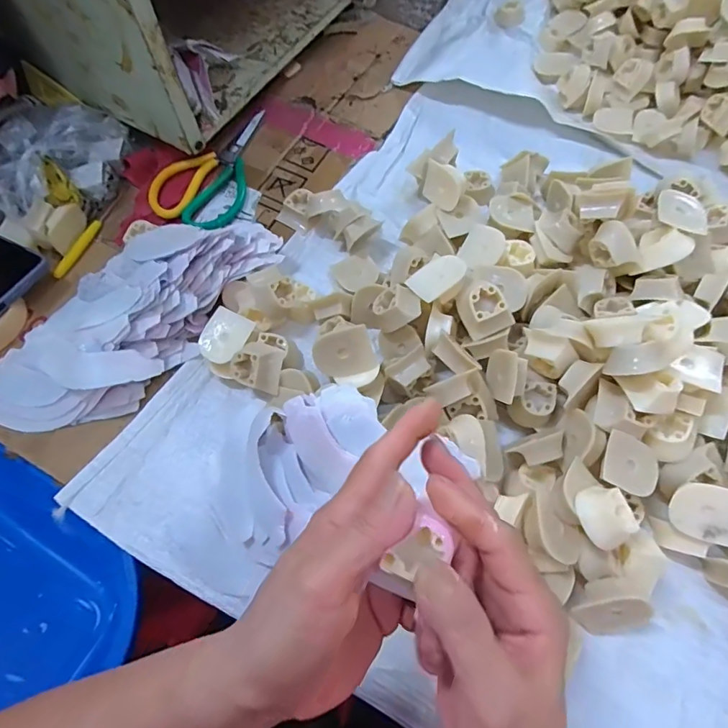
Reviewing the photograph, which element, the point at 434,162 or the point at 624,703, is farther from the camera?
the point at 434,162

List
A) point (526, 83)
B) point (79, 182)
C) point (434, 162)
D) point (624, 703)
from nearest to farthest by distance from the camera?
point (624, 703)
point (434, 162)
point (79, 182)
point (526, 83)

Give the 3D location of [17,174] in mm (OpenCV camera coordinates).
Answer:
(-361, -197, 480)

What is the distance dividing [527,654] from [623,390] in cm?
22.9

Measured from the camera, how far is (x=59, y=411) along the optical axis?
411mm

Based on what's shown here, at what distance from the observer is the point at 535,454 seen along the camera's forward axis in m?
0.370

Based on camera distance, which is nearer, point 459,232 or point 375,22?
point 459,232

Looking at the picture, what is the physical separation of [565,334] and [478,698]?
0.271 meters

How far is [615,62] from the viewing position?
0.592 metres

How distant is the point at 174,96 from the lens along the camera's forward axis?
1.516 ft

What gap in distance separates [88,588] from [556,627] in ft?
1.907

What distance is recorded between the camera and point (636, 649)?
0.343 meters

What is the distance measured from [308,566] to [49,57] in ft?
2.115

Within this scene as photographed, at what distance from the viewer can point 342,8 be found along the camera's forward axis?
0.627m

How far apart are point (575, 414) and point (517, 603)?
0.209 metres

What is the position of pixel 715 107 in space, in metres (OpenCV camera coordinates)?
(0.413, -0.301, 0.542)

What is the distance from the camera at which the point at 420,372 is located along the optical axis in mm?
403

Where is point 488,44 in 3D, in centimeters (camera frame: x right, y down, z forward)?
(17.6, -45.1, 65.1)

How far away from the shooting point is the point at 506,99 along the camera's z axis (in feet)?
1.864

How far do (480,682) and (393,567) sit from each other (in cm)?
5.4

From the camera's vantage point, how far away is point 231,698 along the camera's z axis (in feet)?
0.618

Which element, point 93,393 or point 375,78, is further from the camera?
point 375,78

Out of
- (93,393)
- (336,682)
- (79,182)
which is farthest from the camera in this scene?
(79,182)
